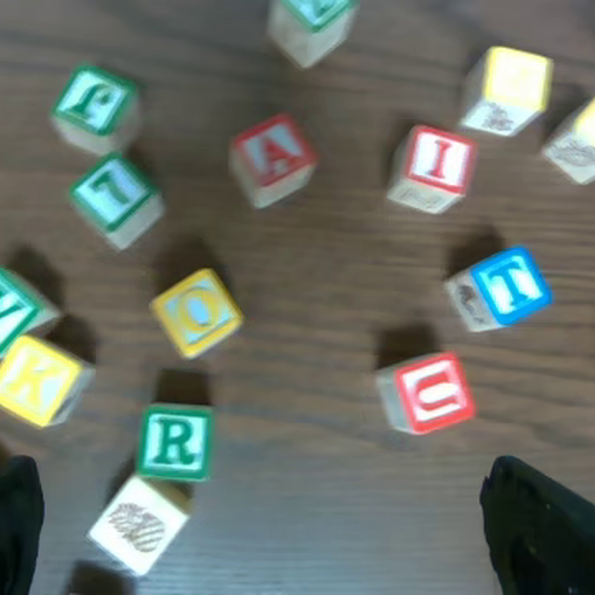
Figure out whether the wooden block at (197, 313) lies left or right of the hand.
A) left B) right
A
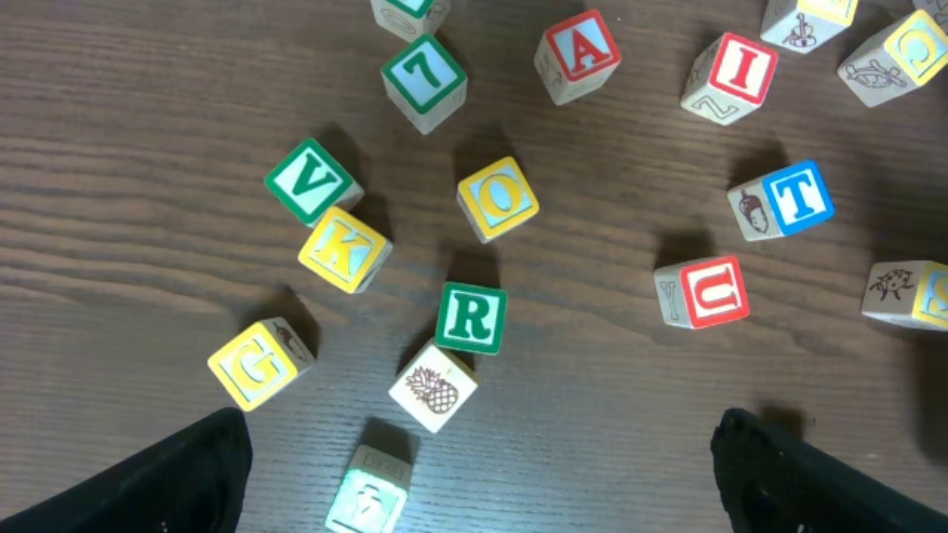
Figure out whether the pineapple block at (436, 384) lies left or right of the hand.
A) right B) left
B
